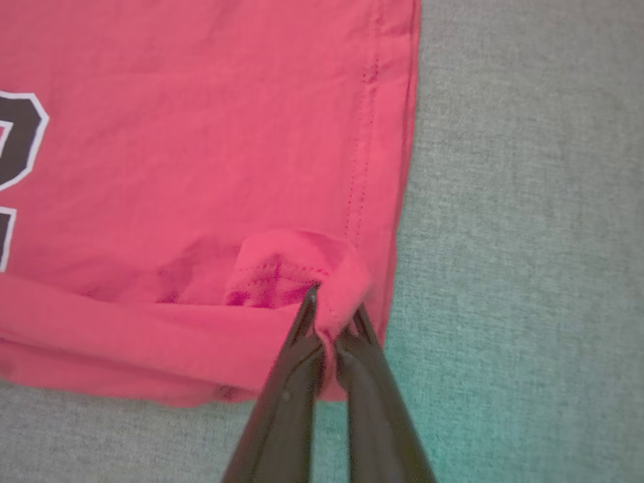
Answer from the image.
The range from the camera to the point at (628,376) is 10.9 centimeters.
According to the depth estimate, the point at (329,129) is 13.2 centimeters from the camera.
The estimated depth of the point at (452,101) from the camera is 13.4 centimeters.
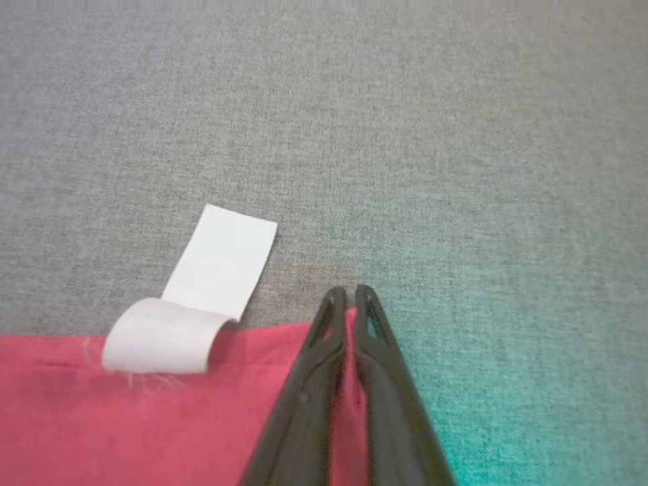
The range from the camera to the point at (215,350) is 9.7 centimeters.
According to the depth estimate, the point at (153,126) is 13.0 centimeters from the camera.
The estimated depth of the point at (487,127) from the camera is 12.6 centimeters.
